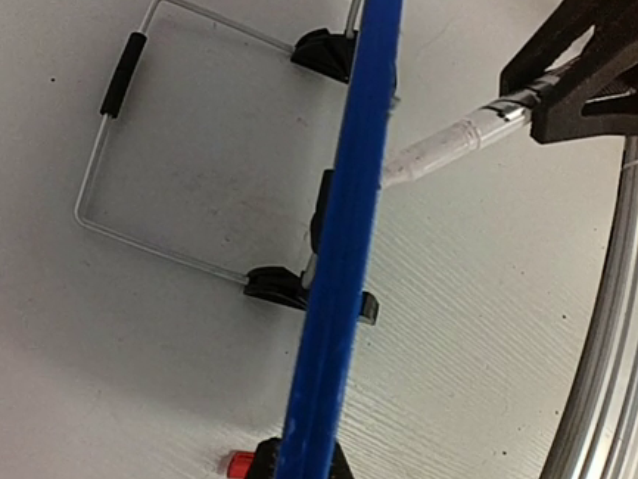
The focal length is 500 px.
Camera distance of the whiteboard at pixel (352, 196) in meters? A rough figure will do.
It's roughly 0.06 m from the lens.
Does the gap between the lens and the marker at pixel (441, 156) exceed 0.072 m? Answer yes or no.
yes
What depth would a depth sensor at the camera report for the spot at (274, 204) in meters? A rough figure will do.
I'd say 0.29 m.
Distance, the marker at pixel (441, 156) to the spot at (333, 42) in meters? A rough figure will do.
My estimate is 0.21 m.
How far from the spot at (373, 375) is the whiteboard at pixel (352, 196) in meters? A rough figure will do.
Estimated: 0.25 m.
